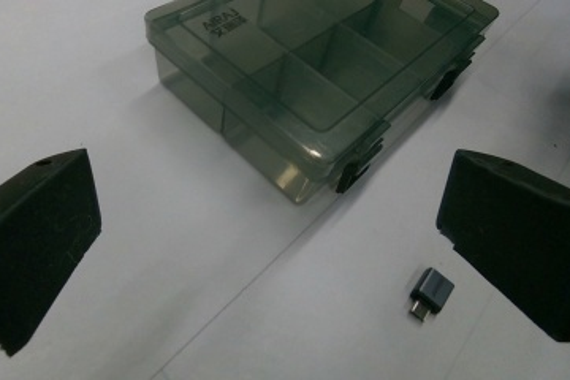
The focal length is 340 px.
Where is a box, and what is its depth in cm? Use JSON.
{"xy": [298, 73], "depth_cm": 18.3}
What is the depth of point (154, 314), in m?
0.156
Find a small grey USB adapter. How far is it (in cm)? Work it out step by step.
Position in the image: (431, 293)
Endpoints: (415, 315), (442, 278)
Apparent size = sqrt((442 - 415)^2 + (315 - 278)^2) = 46 px
Physical size ≈ 2.4 cm
Distance = focal length * physical size / apparent size = 340 * 2.4 / 46 = 17.7 cm
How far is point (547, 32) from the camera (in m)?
0.321
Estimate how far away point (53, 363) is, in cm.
14.1
